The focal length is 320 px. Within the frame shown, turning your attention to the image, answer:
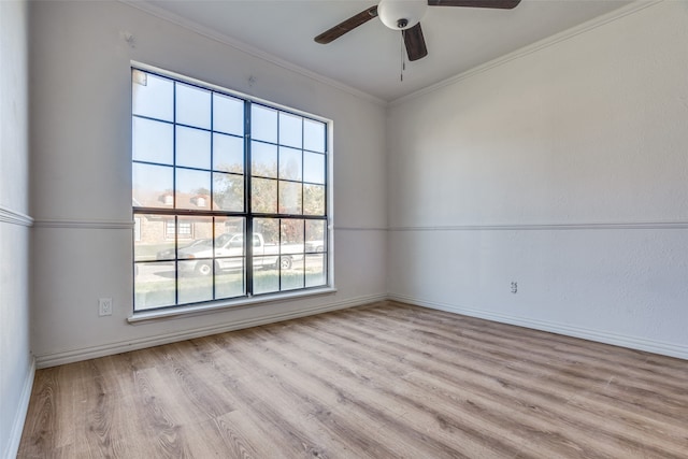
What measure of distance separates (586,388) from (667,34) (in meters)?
2.64

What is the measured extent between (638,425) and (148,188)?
11.1 ft

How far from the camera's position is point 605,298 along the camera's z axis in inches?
104

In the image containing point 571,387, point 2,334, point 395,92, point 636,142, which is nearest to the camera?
point 2,334

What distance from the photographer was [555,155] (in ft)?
9.61

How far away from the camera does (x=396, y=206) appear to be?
431 centimetres

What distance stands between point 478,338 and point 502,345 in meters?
0.22

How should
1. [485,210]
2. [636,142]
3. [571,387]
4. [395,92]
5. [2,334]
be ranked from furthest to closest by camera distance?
[395,92], [485,210], [636,142], [571,387], [2,334]

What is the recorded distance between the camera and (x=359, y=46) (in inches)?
120

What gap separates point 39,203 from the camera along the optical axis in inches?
83.4

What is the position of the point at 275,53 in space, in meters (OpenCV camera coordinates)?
(-0.68, -1.74, 3.18)

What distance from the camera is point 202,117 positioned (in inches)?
114

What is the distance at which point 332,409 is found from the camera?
1.66 meters

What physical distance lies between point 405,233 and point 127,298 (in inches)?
120

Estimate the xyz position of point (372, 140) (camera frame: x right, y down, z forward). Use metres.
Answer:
(0.38, -1.19, 4.28)

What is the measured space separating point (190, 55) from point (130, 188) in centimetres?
126

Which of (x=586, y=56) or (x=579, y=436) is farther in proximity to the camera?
(x=586, y=56)

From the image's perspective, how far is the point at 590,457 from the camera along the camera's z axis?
1298 mm

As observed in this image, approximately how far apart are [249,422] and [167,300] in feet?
5.18

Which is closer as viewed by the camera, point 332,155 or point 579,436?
point 579,436

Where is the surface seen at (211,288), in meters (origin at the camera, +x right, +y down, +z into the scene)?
(-1.21, 0.54, 2.93)

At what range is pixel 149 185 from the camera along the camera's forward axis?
2.61 m
